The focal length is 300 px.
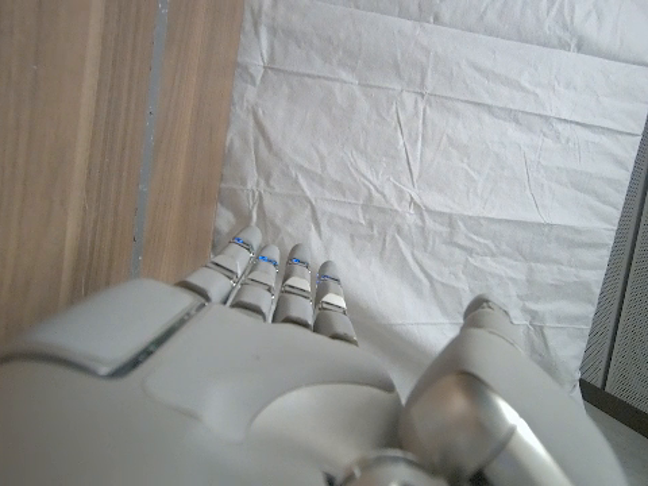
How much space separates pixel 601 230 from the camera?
1.993ft

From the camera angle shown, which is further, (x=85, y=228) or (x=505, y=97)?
(x=505, y=97)

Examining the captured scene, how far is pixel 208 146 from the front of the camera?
44.4cm

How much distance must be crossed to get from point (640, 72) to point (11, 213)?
3.124 feet

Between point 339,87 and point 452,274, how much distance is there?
39.6cm

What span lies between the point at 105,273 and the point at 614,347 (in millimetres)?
1745

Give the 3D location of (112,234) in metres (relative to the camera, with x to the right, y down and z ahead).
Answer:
(-0.165, -0.006, 0.248)

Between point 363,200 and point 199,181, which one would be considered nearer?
point 199,181

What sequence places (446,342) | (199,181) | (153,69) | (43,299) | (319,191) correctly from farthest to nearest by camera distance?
(446,342) → (319,191) → (199,181) → (153,69) → (43,299)

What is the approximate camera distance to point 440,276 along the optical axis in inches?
22.96

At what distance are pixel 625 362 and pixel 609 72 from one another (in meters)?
1.168

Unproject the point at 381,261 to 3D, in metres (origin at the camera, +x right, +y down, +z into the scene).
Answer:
(0.112, 0.032, 0.563)

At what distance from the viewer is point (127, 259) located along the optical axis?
27.5cm

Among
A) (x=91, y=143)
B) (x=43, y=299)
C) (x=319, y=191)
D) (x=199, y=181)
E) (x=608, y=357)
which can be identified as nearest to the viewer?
(x=43, y=299)

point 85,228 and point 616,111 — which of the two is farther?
point 616,111

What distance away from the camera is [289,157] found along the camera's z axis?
1.760ft

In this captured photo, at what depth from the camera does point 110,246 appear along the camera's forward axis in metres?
0.247

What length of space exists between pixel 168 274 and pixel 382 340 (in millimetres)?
395

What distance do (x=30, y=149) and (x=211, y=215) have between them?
341 mm

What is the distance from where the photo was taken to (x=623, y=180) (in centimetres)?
59.9

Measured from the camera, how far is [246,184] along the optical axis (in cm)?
53.3

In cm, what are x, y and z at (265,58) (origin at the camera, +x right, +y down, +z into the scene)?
(-9.9, -29.4, 53.2)

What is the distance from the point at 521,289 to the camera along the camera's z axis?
612 millimetres
